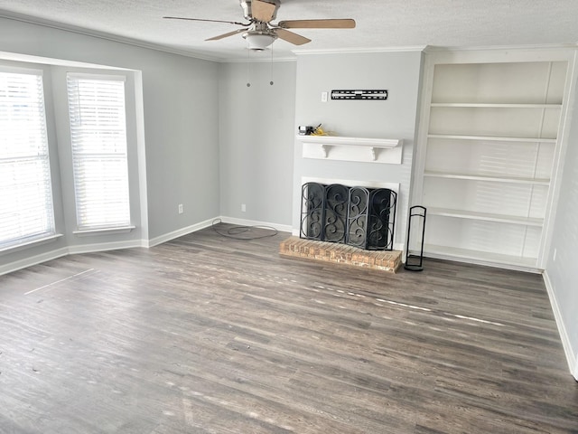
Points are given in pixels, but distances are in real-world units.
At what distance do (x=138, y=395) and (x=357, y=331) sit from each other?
1624 millimetres

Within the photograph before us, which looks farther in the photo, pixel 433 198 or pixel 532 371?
pixel 433 198

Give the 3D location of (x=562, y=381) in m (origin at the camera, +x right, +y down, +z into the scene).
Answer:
(1.73, 1.04, 2.72)

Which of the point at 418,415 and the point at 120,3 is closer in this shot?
the point at 418,415

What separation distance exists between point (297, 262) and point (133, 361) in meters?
2.34

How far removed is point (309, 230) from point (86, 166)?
2664 mm

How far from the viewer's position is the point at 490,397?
2.54m

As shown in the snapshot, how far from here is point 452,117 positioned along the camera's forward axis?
494 cm

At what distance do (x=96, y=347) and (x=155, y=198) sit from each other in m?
2.59

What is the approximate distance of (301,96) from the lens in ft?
16.8

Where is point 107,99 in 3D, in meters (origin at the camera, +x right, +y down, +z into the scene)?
(-2.02, -1.31, 4.75)

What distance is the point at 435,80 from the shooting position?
16.2 ft

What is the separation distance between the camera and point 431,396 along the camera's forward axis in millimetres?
2535

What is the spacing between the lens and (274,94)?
5801 mm

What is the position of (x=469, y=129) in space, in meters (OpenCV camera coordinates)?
(2.06, -1.00, 4.90)

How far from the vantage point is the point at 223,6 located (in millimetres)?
2951

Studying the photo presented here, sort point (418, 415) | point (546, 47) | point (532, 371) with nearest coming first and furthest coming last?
1. point (418, 415)
2. point (532, 371)
3. point (546, 47)

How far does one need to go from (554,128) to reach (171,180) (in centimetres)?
445

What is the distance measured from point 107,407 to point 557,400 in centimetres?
258

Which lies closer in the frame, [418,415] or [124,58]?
[418,415]

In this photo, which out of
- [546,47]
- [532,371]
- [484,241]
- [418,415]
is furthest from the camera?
[484,241]

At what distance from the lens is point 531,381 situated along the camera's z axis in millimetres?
2715

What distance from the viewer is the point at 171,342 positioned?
3.06 metres
